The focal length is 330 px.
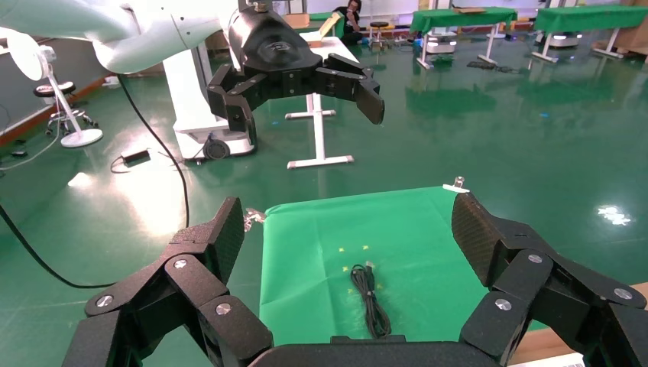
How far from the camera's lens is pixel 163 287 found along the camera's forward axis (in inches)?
3.78

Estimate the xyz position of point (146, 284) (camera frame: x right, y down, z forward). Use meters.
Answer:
(-0.050, 0.027, 0.093)

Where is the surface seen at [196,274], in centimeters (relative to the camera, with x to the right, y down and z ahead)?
(-3.7, 2.5, 9.5)

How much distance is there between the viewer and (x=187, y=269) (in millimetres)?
97

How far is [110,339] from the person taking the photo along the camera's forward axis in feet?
0.244

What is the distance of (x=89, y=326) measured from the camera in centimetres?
7.8

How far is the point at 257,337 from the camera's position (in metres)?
0.074

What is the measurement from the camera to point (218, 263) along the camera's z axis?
114 mm

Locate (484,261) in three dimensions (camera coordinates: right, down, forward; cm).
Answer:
(5.7, 2.7, 12.1)

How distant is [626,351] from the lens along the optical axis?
7.5cm

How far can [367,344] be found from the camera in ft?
0.228

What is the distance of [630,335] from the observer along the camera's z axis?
0.247ft
